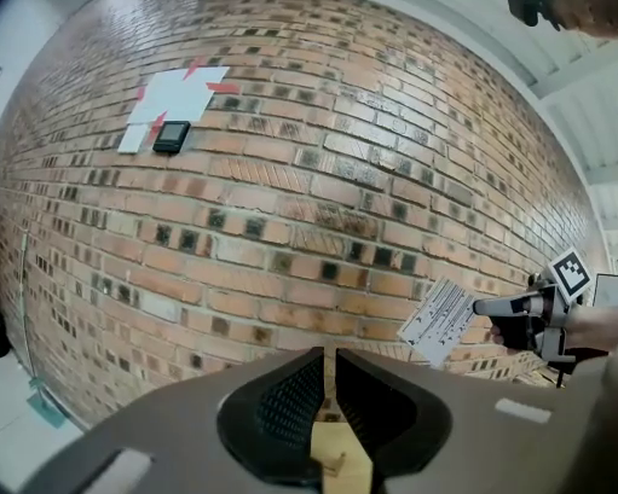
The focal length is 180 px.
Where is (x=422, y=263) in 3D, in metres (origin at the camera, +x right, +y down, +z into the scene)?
(0.296, 0.041, 0.420)

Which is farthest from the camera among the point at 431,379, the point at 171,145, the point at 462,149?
the point at 462,149

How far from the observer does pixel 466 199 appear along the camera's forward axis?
0.43 metres

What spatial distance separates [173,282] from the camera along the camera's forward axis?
0.39 metres

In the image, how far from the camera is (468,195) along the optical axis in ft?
1.43

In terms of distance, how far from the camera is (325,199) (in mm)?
410

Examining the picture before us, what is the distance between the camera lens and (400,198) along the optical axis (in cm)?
42.0

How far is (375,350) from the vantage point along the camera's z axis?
1.336 ft

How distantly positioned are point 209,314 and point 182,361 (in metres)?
0.17

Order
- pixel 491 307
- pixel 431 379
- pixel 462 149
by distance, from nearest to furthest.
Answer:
pixel 431 379 < pixel 491 307 < pixel 462 149

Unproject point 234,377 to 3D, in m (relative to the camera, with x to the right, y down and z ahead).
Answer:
(-0.032, 0.054, 0.063)

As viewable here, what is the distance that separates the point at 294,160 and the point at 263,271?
265 mm

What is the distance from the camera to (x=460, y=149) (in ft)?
1.44

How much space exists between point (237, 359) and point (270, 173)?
452 mm

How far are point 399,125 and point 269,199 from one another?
1.356ft

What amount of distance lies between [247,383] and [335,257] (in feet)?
1.18

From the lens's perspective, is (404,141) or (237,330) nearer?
(237,330)

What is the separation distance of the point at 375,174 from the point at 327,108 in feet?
0.72

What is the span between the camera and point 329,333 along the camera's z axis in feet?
1.32

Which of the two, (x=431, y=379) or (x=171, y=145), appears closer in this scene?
(x=431, y=379)

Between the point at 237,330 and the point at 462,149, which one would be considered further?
the point at 462,149

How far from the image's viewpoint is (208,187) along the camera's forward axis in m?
0.40

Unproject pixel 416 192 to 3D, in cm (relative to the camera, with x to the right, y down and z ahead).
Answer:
(27.8, -14.8, 42.3)
